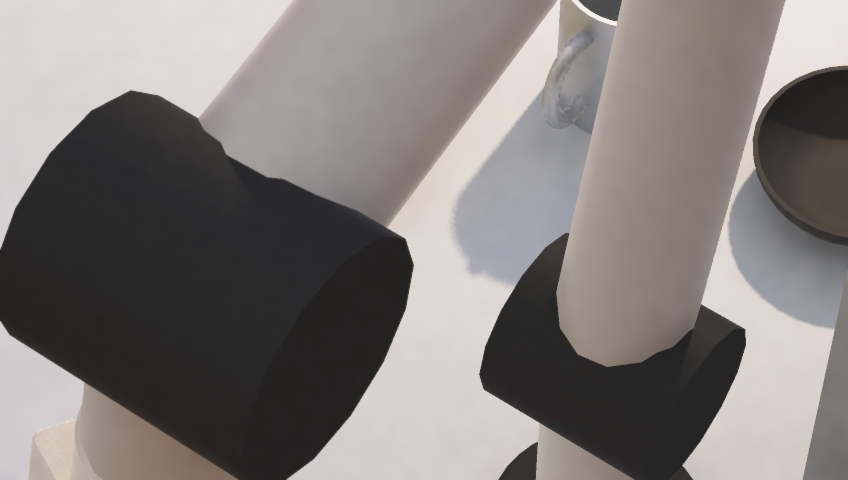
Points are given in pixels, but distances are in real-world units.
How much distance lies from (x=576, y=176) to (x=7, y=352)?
347 millimetres

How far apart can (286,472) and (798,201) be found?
0.818 m

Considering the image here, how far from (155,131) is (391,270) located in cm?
8.3

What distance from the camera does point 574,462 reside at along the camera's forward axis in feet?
4.546

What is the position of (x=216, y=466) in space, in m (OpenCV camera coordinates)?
(-0.065, 0.071, 0.886)

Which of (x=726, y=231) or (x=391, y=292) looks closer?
(x=391, y=292)

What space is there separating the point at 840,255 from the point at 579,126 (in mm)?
174

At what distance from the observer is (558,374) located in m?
1.328

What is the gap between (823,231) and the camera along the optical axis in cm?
159.4

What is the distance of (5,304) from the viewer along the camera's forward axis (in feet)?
2.832

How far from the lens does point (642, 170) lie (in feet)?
4.041

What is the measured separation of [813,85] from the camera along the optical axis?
166.3cm

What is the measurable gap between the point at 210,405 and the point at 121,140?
8.7cm

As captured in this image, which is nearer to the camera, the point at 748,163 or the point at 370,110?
the point at 370,110

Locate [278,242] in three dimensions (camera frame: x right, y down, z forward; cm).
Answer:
(-4.3, 0.1, 83.1)

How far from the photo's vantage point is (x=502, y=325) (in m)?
1.337

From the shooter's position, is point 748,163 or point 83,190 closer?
point 83,190

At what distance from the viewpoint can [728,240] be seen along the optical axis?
1635mm

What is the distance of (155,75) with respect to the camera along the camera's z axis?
1.705 m

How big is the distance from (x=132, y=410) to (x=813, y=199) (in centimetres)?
84.4

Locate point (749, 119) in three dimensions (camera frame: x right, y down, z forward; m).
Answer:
(0.141, -0.052, 1.226)
